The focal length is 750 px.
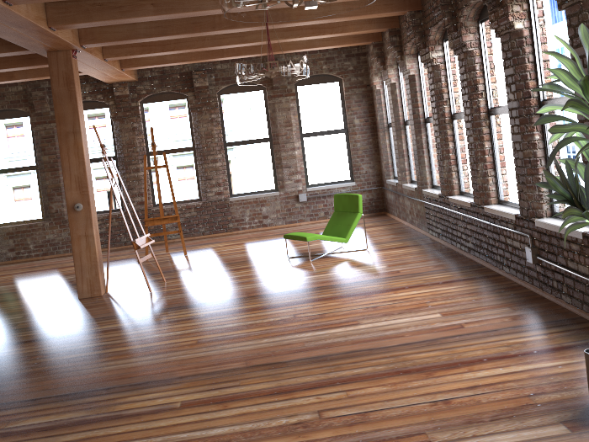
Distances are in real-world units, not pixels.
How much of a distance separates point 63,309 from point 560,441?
21.6 feet

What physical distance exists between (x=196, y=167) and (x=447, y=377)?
10.1m

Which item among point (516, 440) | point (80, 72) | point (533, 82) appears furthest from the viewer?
point (80, 72)

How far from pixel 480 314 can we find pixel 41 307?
547cm

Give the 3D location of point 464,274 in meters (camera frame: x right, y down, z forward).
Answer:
(1.83, 0.57, 8.03)

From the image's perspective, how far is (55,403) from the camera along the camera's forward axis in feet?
18.0

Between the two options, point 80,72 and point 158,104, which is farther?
point 158,104

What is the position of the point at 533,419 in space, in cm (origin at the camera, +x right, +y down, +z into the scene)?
(130, 107, 409)

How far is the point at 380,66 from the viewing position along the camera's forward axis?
12.5 metres

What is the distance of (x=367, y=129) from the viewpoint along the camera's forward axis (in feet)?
47.0

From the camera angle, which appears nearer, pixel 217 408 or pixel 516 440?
pixel 516 440

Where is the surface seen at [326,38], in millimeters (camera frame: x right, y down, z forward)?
(524, -3046, 12233)

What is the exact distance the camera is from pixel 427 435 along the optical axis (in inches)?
161

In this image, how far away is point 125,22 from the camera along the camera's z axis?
7964 millimetres

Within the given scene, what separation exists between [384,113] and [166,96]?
4163 millimetres

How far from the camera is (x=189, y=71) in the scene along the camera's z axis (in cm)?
1398

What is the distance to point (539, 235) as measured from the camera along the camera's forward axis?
6.57 m

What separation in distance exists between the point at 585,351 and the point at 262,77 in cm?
457

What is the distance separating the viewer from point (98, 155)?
14277 mm

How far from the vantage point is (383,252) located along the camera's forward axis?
1004cm

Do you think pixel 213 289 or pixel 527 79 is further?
pixel 213 289

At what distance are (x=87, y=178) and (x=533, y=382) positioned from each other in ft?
21.0

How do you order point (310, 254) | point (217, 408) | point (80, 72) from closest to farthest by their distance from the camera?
1. point (217, 408)
2. point (310, 254)
3. point (80, 72)
